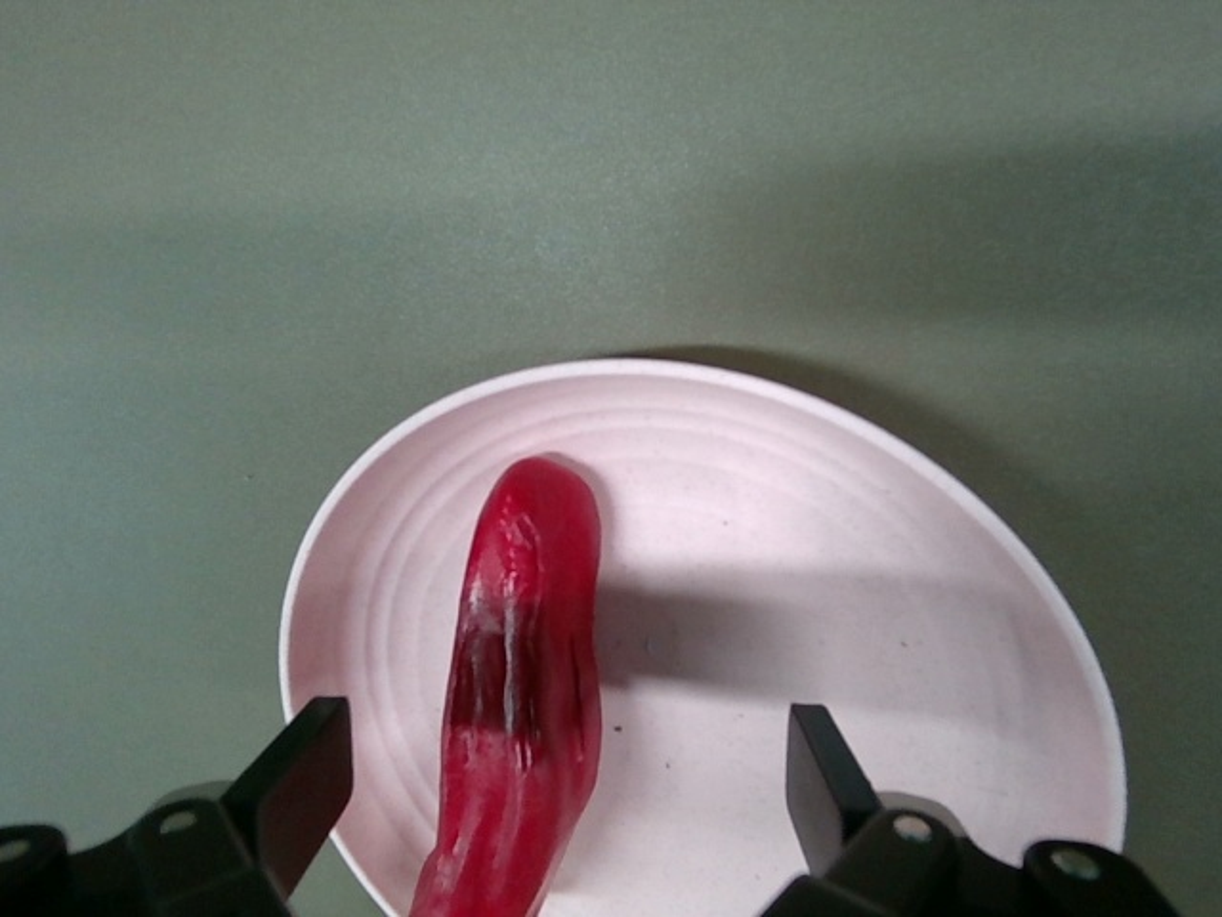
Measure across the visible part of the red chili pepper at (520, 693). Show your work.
Actual size ≈ 3.6 cm
Edge pixels: (449, 682), (598, 706)
Apparent size = √((598 - 449)² + (706 - 682)²) = 151 px
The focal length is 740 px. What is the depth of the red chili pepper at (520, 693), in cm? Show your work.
Distance from the camera = focal length · actual size / apparent size = 740 · 3.6 / 151 = 17.6 cm
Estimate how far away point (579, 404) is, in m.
0.17
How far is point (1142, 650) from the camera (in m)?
0.16
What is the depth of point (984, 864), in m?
0.10
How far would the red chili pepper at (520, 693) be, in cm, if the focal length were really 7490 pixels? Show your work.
Distance from the camera = focal length · actual size / apparent size = 7490 · 3.6 / 151 = 178.6 cm
